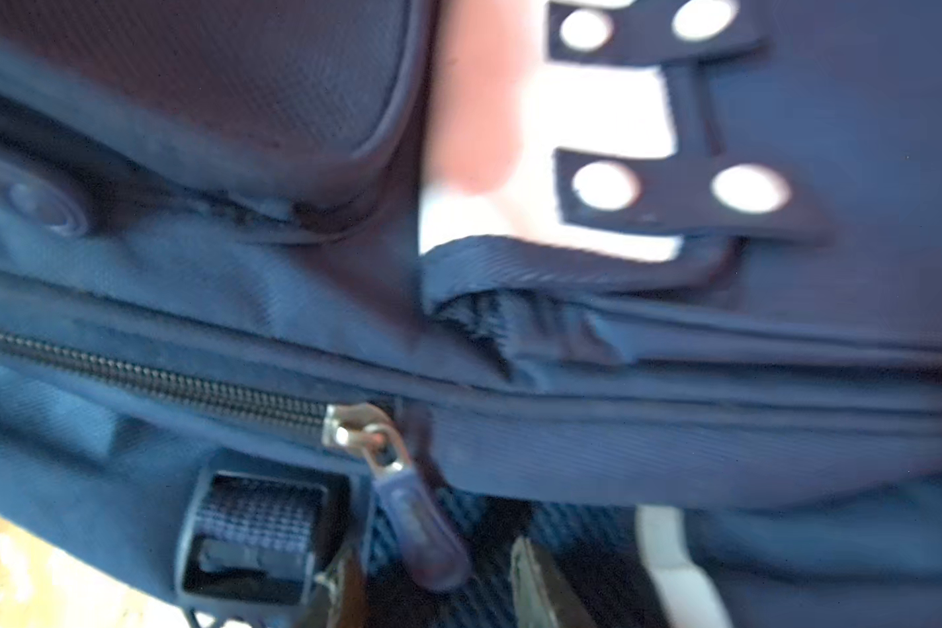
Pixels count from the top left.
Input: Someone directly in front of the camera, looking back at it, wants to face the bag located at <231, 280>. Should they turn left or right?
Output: Right
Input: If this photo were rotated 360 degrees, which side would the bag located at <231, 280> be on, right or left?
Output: Left
